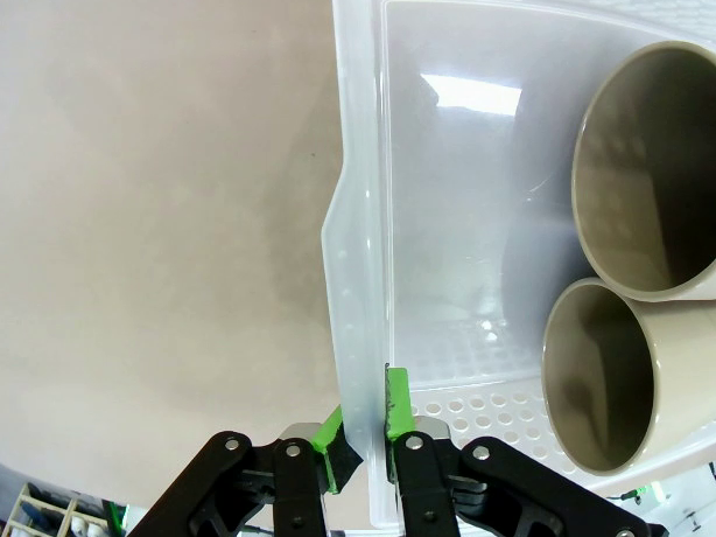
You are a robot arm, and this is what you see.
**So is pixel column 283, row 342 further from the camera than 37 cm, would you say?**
no

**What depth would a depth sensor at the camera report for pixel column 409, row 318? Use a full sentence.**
The distance between the camera and pixel column 409, row 318 comes out to 19.8 cm.

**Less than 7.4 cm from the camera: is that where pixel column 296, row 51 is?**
no

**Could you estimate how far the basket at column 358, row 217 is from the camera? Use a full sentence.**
The distance between the camera and the basket at column 358, row 217 comes out to 8.9 cm.

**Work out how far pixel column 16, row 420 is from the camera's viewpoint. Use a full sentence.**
Measured from the camera, pixel column 16, row 420 is 25.5 cm away.

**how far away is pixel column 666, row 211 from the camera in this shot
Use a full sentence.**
Pixel column 666, row 211 is at a depth of 16.3 cm.

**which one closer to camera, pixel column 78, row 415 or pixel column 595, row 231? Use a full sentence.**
Of pixel column 78, row 415 and pixel column 595, row 231, the lower depth value goes to pixel column 595, row 231.

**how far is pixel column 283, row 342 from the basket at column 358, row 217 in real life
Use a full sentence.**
From the basket at column 358, row 217 to pixel column 283, row 342 it is 13.2 cm.

